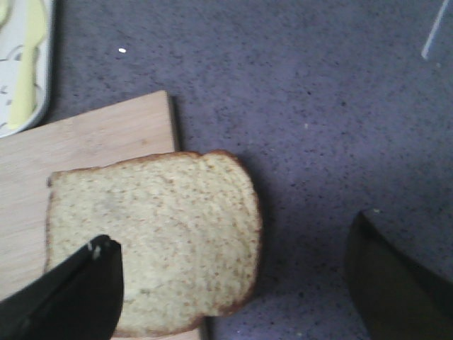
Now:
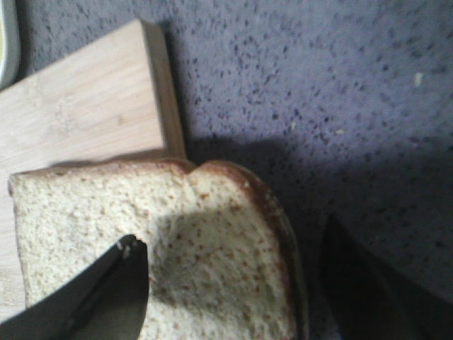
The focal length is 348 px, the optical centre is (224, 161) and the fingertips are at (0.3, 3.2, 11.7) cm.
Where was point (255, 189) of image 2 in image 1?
[239, 161]
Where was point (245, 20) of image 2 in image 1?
[222, 99]
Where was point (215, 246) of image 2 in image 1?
[217, 191]
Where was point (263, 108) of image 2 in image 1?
[232, 140]
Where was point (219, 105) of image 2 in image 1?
[205, 139]
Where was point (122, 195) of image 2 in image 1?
[155, 172]
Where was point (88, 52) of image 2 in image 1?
[122, 105]
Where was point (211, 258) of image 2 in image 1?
[214, 198]
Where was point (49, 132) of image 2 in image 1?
[77, 153]
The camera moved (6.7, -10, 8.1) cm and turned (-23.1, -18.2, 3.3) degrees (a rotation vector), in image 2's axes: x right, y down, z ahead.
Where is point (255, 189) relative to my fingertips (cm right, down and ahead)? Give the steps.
Same point in image 1: (239, 161)
Lens distortion: small
Corrected for the turn = (239, 161) rotated by (23.1, 18.2, -3.3) degrees = (359, 1)
Disparity in y = 1 - 189 = -188 px
Pixels from centre = 1 - 161 = -160 px
Depth = (focal length · move down - pixels from centre · move ahead) / disparity = (348 · (-10) - (-160) · 8.1) / (-188) = (-3480 - (-1296)) / (-188) = -2184 / (-188) = 11.6 cm
Right of the camera = (x - centre x) · depth / focal length = (255 - 224) · 11.6 / 348 = 1.0 cm
Down from the camera = (y - centre y) · depth / focal length = (189 - 161) · 11.6 / 348 = 0.9 cm
Offset = (right, down, depth) - fingertips = (1.0, 0.9, 11.6) - (0.3, 3.2, 11.7) = (0.7, -2.3, -0.1) cm
Is that point where the fingertips would close? no
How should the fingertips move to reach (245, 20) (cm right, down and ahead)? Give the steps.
Same point in image 1: (222, 99)
Lens distortion: small
Corrected for the turn = (222, 99) rotated by (23.1, 18.2, -3.3) degrees = (339, -80)
Disparity in y = -80 - 20 = -100 px
Pixels from centre = -80 - 161 = -241 px
Depth = (focal length · move down - pixels from centre · move ahead) / disparity = (348 · (-10) - (-241) · 8.1) / (-100) = (-3480 - (-1952.1)) / (-100) = -1527.9 / (-100) = 15.3 cm
Right of the camera = (x - centre x) · depth / focal length = (245 - 224) · 15.3 / 348 = 0.9 cm
Down from the camera = (y - centre y) · depth / focal length = (20 - 161) · 15.3 / 348 = -6.2 cm
Offset = (right, down, depth) - fingertips = (0.9, -6.2, 15.3) - (0.3, 3.2, 11.7) = (0.6, -9.4, 3.6) cm
Is that point where the fingertips would close? no
